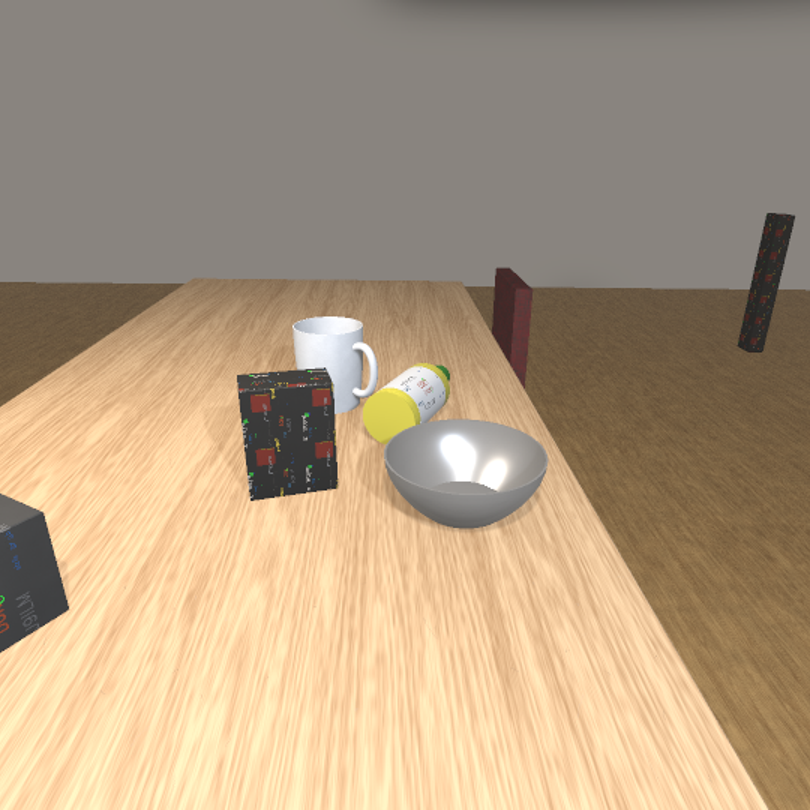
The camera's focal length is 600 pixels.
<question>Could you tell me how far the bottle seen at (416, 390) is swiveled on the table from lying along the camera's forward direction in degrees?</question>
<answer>24</answer>
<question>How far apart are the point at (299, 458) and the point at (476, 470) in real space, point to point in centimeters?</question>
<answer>18</answer>
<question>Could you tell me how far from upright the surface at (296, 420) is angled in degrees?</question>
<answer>0</answer>
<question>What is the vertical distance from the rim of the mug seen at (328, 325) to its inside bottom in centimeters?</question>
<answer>10</answer>
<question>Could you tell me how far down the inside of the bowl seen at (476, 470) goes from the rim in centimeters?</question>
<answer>5</answer>
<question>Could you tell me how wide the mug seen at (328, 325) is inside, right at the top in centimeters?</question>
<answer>8</answer>
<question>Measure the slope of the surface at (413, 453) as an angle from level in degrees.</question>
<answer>61</answer>
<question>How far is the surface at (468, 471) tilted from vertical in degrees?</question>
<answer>45</answer>
